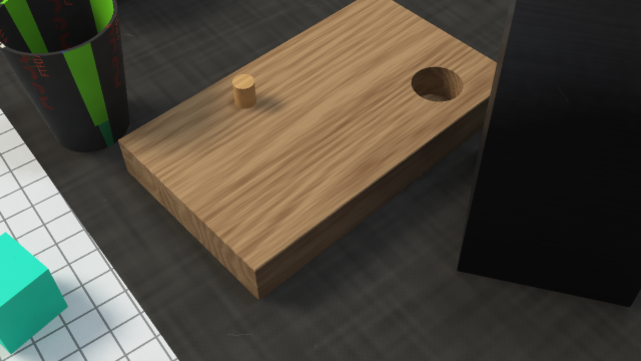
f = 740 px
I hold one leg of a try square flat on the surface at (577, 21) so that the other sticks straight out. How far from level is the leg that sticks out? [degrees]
About 0 degrees.
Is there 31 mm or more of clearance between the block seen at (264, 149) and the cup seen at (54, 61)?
Nope.
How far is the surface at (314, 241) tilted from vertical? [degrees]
About 0 degrees.
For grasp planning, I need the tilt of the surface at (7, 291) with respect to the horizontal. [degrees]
About 0 degrees.
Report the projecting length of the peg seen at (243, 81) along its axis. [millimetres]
About 14 mm.
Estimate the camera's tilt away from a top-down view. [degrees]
About 41 degrees.
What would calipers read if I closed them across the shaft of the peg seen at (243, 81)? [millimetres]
About 11 mm.
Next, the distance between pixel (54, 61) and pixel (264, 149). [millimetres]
About 107 mm.
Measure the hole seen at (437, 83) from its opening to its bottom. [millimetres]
About 20 mm.
